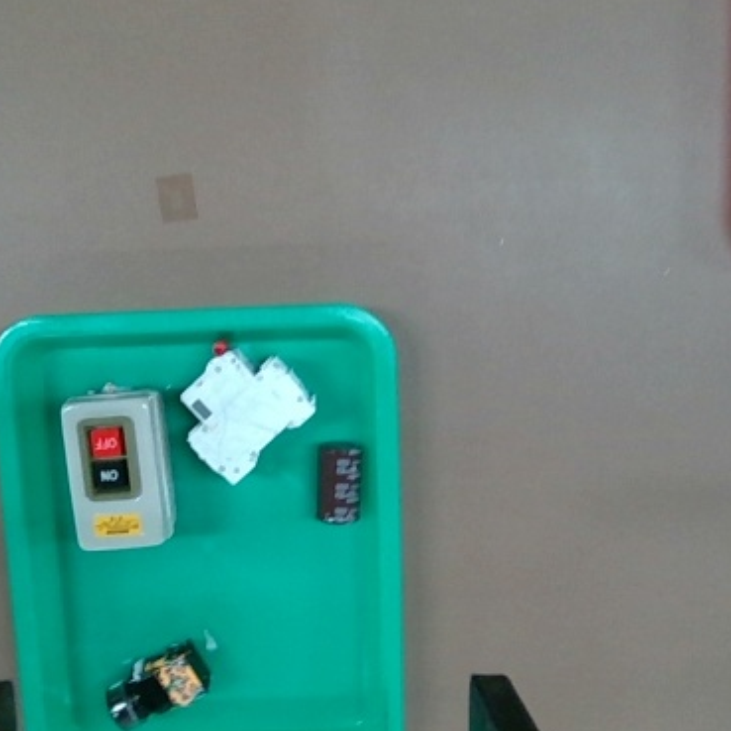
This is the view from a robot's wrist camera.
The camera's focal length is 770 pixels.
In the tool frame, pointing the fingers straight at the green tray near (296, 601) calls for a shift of 1.0 cm right and 11.2 cm down.
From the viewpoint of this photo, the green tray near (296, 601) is 54.5 cm away.
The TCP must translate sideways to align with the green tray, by 1.0 cm right.
